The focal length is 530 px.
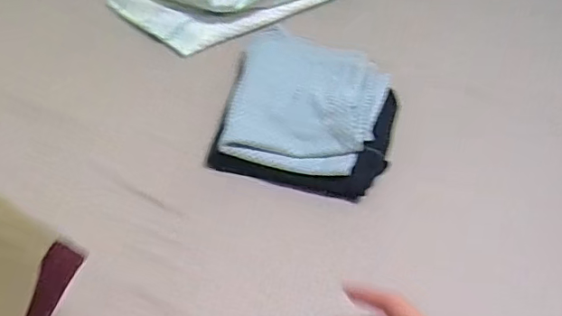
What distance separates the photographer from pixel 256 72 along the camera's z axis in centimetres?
73.2

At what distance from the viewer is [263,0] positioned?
858mm

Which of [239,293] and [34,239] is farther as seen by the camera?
[239,293]

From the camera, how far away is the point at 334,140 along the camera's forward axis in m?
0.66

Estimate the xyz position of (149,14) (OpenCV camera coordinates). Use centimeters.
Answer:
(-21.5, -23.4, 86.9)

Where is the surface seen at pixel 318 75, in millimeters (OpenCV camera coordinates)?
(51, -112, 722)

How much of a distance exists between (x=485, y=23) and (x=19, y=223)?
3.009 feet

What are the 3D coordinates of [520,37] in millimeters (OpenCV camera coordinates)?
(451, -227, 1000)

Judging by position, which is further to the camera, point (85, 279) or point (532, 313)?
point (532, 313)

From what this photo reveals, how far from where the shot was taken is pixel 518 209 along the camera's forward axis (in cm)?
101.1

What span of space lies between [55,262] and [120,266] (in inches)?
5.47

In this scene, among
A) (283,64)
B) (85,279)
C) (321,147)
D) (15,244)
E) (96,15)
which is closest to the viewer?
(15,244)

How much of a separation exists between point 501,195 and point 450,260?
0.19m

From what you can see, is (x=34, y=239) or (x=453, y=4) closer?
(x=34, y=239)

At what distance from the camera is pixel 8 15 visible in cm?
88.1

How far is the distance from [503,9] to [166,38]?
647mm

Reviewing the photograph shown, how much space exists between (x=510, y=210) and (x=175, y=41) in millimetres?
687

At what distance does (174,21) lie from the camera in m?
0.86

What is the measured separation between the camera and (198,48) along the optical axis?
0.84m

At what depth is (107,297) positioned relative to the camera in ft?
1.84

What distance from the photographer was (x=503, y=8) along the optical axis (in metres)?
1.03

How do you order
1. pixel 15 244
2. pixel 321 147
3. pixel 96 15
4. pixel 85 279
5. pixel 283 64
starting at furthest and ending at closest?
pixel 96 15 > pixel 283 64 > pixel 321 147 > pixel 85 279 > pixel 15 244

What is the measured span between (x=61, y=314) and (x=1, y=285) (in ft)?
0.47
